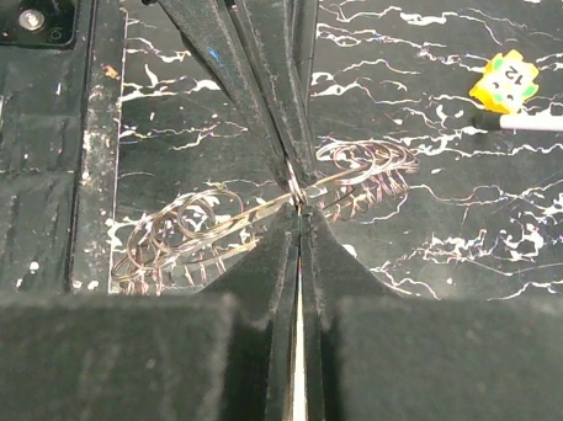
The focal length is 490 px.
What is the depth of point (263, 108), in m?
0.141
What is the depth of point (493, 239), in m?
0.454
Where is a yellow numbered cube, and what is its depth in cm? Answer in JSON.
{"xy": [504, 89], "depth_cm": 48.7}
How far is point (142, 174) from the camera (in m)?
0.407
